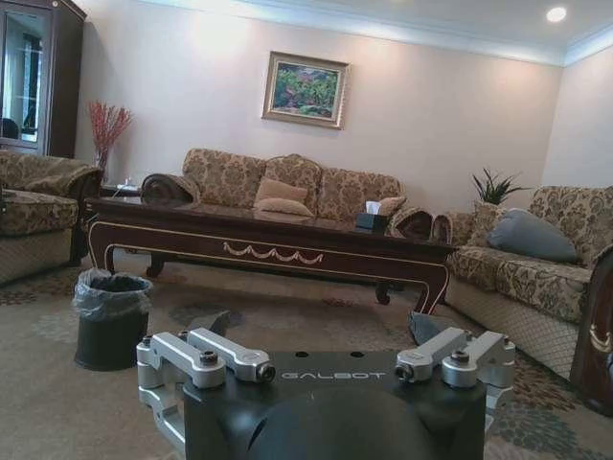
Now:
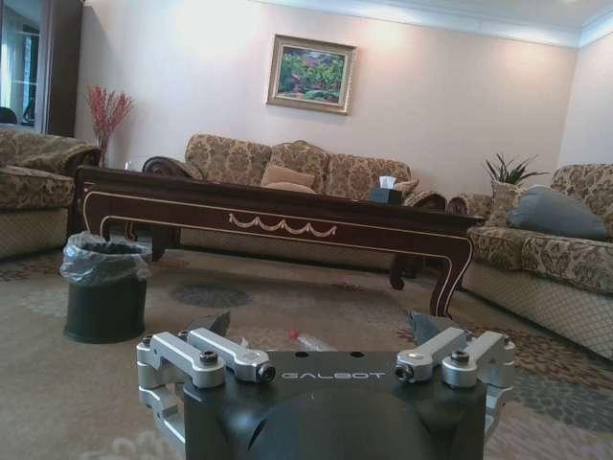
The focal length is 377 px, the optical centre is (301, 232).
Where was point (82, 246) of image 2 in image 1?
[91, 283]
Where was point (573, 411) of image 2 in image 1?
[523, 433]
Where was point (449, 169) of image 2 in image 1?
[438, 182]
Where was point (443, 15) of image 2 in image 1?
[434, 34]
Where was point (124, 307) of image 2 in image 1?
[129, 337]
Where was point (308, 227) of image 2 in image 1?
[297, 255]
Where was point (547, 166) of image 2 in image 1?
[531, 181]
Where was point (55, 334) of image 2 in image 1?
[66, 362]
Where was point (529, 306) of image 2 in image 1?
[502, 325]
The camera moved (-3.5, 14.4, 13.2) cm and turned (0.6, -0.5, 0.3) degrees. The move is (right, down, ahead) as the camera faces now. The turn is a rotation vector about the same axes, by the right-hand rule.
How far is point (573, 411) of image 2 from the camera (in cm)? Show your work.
Match in image 1: (523, 433)
Lens distortion: small
Corrected for the turn = (523, 433) rotated by (-0.6, 0.5, -0.3) degrees = (530, 438)
Shift in x = 530 − 573 = -43 px
Pixels from centre = 530 − 301 = 229 px
Depth = (focal length × move right − pixels from centre × move ahead) / shift = (377 × (-3.5) − 229 × 13.2) / (-43) = (-1319.5 − 3022.8) / (-43) = -4342.3 / (-43) = 101.0 cm
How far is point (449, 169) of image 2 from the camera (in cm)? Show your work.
Match in image 1: (438, 182)
Lens distortion: small
Corrected for the turn = (438, 182) rotated by (-0.6, 0.5, -0.3) degrees = (441, 185)
Shift in y = 185 − 169 = 16 px
Pixels from centre = 185 − 232 = -47 px
Depth = (focal length × move down − pixels from centre × move ahead) / shift = (377 × 14.4 − (-47) × 13.2) / 16 = (5428.8 − (-620.4)) / 16 = 6049.2 / 16 = 378.1 cm
